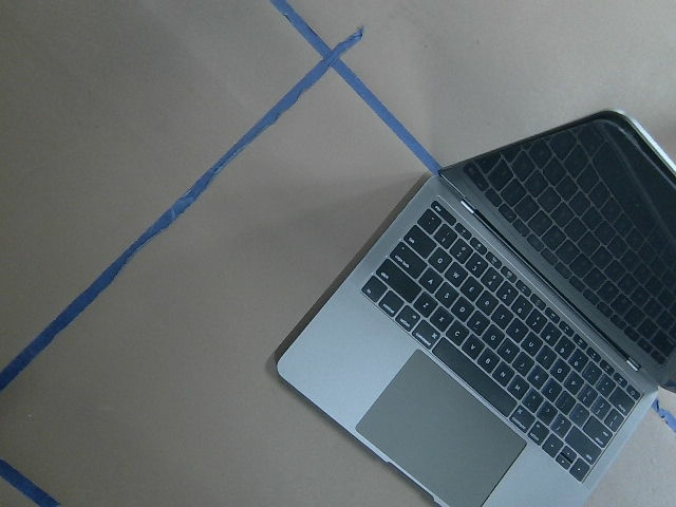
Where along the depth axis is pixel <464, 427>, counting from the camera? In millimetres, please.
Approximately 427 mm
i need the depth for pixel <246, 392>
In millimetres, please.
Approximately 389 mm
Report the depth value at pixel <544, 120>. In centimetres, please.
Approximately 45.1 cm
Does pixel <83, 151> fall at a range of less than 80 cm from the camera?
Yes
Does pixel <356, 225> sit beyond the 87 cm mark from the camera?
No
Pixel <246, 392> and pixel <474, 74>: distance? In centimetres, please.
Approximately 33.4 cm
